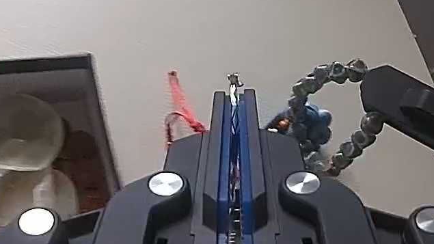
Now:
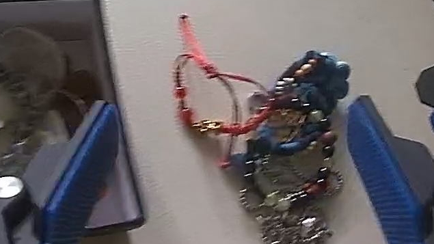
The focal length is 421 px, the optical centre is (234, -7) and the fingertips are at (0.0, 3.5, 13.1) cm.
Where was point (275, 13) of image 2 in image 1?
[259, 64]
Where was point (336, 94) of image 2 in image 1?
[318, 141]
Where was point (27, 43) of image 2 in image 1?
[27, 108]
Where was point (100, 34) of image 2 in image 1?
[94, 106]
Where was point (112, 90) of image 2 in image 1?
[108, 157]
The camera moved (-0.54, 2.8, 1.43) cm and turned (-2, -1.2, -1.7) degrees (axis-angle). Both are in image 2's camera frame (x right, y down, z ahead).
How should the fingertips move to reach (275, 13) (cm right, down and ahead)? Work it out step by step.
Match in image 1: (259, 64)
Lens distortion: small
With the camera's turn undone = (259, 64) rotated by (2, 1.2, 1.7) degrees = (266, 50)
Parallax in y = 50 - 13 = 37 px
Pixels from centre = 50 - (-7) = 57 px
Depth = (focal length * move down - pixels from centre * move ahead) / parallax = (421 * 2.8 - 57 * 1.43) / 37 = (1178.8 - 81.51) / 37 = 1097.29 / 37 = 29.7 cm
Right of the camera = (x - centre x) * depth / focal length = (275 - 234) * 29.7 / 421 = 2.9 cm
Down from the camera = (y - centre y) * depth / focal length = (13 - (-7)) * 29.7 / 421 = 1.4 cm
From the fingertips = (right, down, depth) - fingertips = (2.9, 1.4, 29.7) - (0.0, 3.5, 13.1) = (2.9, -2.1, 16.6) cm
Between the fingers? no
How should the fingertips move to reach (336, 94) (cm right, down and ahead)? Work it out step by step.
Match in image 1: (318, 141)
Lens distortion: too large to triangulate
Depth by eye ≈ 26.2 cm
Right of the camera ≈ 6.6 cm
Down from the camera ≈ 6.6 cm
From the fingertips = (right, down, depth) - fingertips = (6.6, 6.6, 26.2) - (0.0, 3.5, 13.1) = (6.6, 3.1, 13.1) cm
Between the fingers? no
